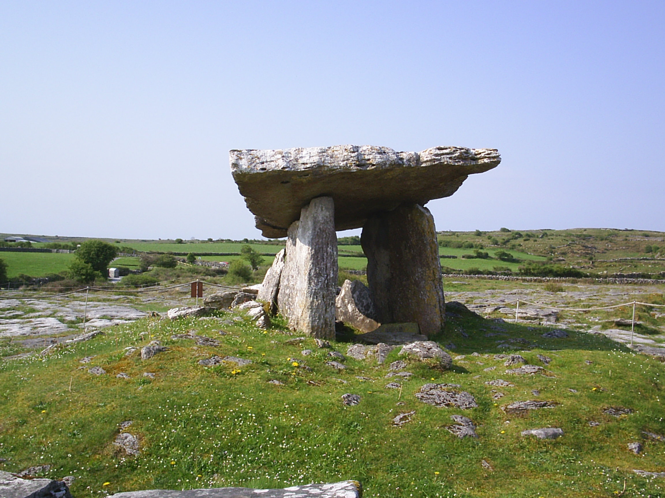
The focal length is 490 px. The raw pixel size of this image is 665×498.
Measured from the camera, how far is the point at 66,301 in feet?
104

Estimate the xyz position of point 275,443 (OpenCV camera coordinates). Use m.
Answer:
(-0.97, 3.27, 8.20)

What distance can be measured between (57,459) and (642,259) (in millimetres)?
80665

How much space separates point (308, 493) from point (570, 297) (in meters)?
35.4

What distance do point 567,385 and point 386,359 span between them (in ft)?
14.2

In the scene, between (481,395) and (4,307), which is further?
(4,307)

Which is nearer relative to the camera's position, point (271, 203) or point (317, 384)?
point (317, 384)

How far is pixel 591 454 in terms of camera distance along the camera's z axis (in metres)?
8.66

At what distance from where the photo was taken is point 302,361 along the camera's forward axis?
39.6ft

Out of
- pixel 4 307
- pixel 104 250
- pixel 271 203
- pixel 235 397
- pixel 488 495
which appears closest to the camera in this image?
pixel 488 495

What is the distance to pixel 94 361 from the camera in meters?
12.0

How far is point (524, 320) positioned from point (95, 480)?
68.4 feet

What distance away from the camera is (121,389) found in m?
10.0

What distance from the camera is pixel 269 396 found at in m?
9.81

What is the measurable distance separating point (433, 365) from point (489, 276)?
42702 mm

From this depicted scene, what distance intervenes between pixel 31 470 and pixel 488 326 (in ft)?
50.9

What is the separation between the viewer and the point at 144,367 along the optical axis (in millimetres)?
11125

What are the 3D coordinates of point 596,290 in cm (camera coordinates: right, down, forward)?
(2095, 334, 3869)

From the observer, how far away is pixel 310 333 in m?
14.9

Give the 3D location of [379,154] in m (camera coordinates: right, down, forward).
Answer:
(1.38, -2.77, 14.16)

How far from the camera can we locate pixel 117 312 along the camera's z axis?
2631 centimetres

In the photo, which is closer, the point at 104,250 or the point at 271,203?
the point at 271,203

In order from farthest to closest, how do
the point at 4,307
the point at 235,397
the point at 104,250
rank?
1. the point at 104,250
2. the point at 4,307
3. the point at 235,397
